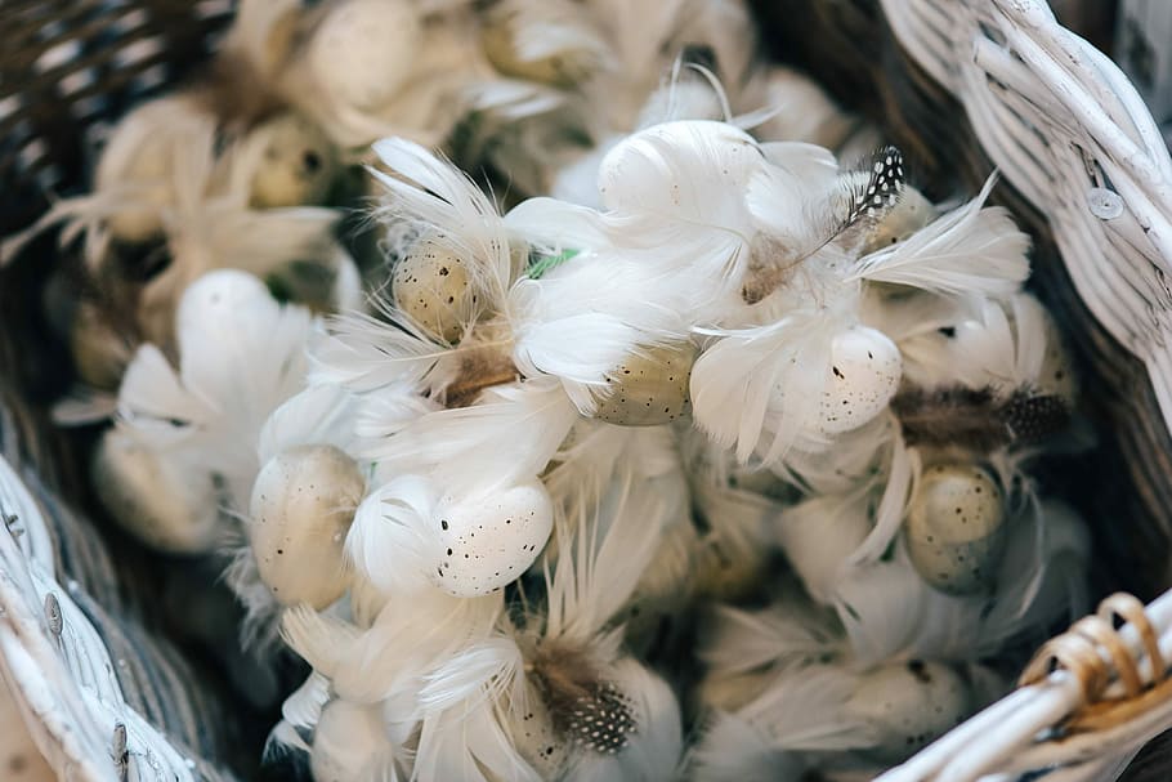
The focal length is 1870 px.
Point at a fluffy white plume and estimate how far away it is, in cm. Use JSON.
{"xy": [957, 254], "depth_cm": 39.5}
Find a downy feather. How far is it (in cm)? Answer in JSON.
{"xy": [483, 437], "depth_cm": 38.4}
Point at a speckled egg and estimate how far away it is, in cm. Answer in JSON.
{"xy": [304, 523], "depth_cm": 40.4}
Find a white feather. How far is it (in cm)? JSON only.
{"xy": [390, 644], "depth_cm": 39.7}
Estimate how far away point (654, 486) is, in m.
0.41
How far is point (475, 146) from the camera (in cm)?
50.2
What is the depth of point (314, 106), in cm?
50.1
